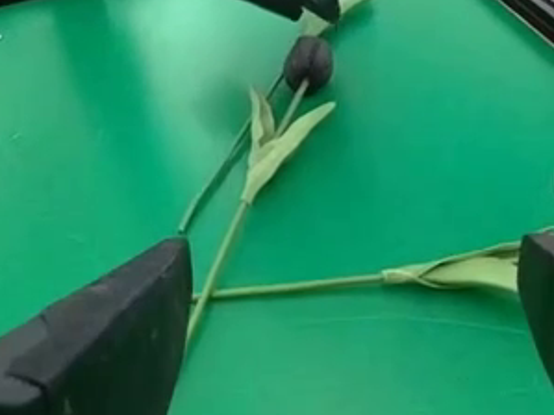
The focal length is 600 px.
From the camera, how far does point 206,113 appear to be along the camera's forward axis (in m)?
0.434

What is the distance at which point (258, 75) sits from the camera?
46.2cm

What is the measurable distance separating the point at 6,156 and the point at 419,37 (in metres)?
0.326

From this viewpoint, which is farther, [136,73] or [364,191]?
[136,73]

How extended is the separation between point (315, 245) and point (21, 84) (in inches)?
11.85

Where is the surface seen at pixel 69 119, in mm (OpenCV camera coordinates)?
(-156, -67, 451)

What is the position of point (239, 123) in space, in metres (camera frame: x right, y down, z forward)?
(-0.026, -0.060, 0.424)

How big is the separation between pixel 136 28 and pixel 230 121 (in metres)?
0.172

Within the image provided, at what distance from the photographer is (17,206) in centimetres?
39.3

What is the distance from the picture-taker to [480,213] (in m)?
0.342

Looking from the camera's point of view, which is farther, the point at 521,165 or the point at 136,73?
the point at 136,73

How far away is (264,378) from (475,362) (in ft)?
0.329

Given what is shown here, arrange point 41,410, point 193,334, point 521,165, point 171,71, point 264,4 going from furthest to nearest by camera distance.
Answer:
point 171,71 → point 264,4 → point 521,165 → point 193,334 → point 41,410

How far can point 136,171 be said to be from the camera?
15.81 inches

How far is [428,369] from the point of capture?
28.4 cm

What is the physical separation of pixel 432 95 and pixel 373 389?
0.738 ft

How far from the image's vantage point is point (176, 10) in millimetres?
545

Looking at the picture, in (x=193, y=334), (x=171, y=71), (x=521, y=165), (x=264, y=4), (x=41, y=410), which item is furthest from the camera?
(x=171, y=71)

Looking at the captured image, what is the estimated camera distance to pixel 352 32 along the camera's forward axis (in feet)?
1.597

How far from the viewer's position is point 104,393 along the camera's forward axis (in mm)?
75

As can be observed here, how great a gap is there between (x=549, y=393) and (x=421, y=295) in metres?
0.074

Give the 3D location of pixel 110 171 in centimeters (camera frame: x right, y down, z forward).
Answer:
(-11.2, -2.5, 40.5)

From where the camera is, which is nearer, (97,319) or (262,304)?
(97,319)
